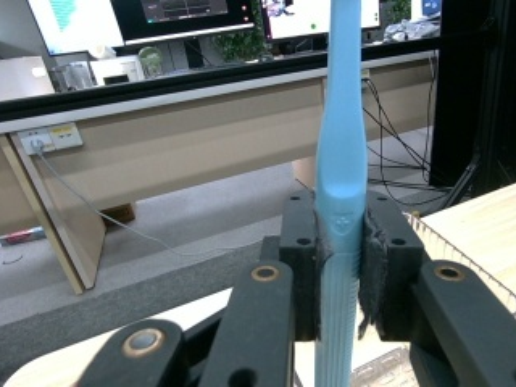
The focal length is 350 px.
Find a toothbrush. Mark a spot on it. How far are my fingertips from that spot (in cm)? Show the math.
Where the fingertips would meet: at (337, 216), depth ≈ 11.4 cm
Toothbrush: at (341, 162), depth ≈ 8.4 cm
Ahead = object depth - fingertip depth = 8.4 - 11.4 = -3.0 cm
Right of the fingertips ≈ -0.2 cm
Down from the fingertips ≈ -1.5 cm
Distance = √(ahead² + right² + down²) = √((-3.0)² + (-0.2)² + (-1.5)²) = 3.4 cm
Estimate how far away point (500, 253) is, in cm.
35.7
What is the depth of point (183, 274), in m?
1.565
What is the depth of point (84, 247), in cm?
154.8
